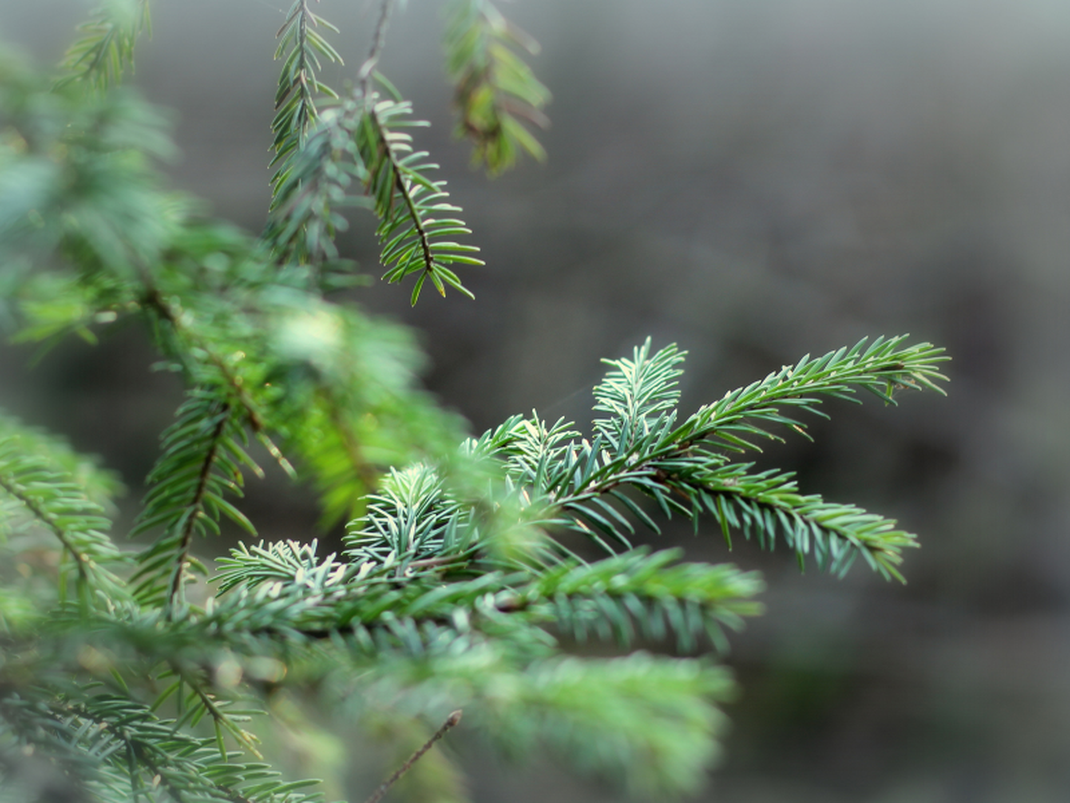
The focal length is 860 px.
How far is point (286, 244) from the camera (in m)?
0.235
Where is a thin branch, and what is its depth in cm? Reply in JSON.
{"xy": [195, 511], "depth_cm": 27.2}
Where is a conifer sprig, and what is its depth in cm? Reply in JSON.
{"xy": [190, 494], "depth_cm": 27.1}
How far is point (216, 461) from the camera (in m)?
0.269
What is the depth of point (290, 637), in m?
0.222
